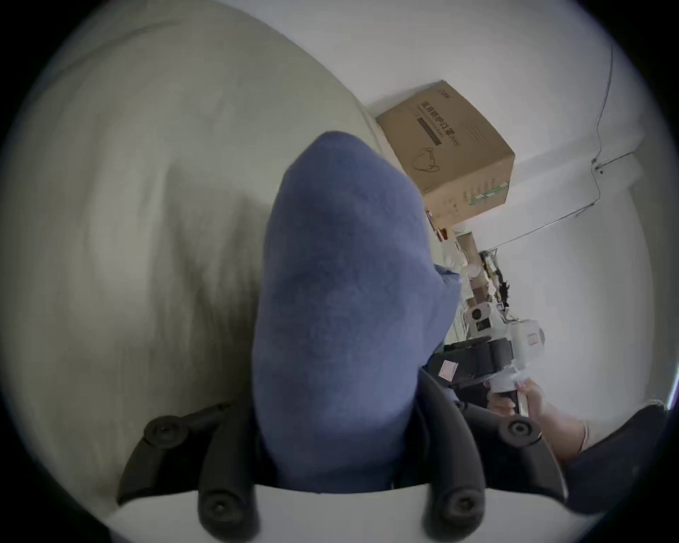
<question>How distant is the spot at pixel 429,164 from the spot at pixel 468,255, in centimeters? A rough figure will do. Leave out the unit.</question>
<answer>116</answer>
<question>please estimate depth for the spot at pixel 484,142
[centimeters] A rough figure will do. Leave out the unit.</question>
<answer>59</answer>
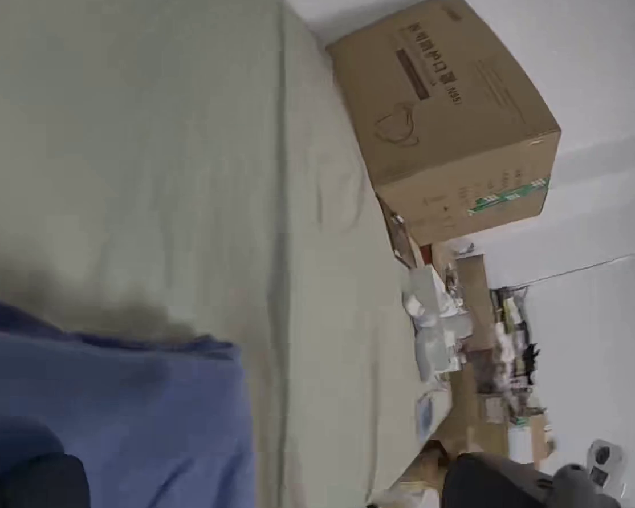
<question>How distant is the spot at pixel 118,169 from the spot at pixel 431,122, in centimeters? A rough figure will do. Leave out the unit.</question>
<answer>77</answer>
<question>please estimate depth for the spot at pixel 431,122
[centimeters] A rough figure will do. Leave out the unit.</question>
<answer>76</answer>
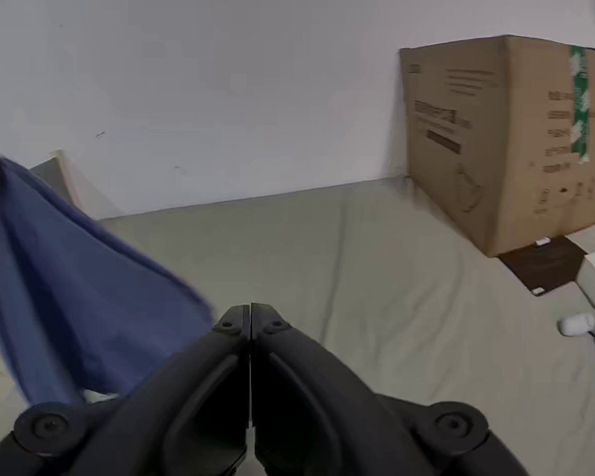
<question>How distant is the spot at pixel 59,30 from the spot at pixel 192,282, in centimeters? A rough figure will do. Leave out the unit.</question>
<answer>123</answer>
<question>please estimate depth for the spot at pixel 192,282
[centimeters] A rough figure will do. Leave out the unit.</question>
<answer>70</answer>
